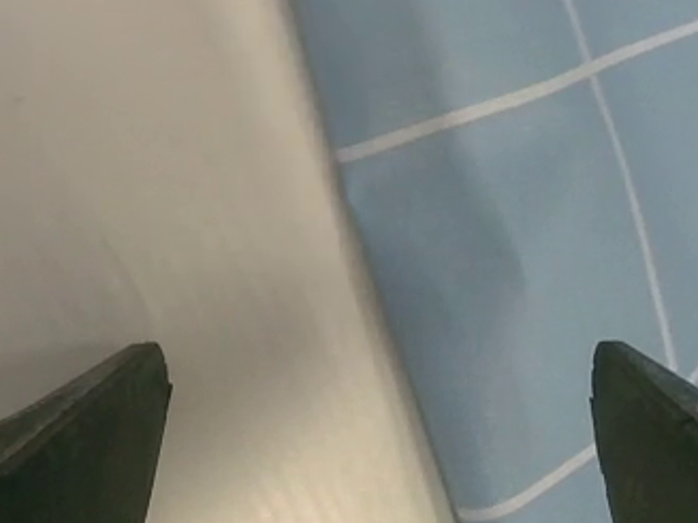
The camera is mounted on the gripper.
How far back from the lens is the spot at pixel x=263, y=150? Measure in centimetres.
Roughly 16 cm.
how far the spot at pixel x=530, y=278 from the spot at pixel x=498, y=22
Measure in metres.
approx 0.06 m
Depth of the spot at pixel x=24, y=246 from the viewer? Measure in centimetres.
14 cm, roughly.
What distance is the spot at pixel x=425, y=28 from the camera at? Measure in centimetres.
17 cm or so.
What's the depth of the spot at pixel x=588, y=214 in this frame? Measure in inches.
I'd say 8 in.
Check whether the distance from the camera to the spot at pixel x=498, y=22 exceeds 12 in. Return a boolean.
false
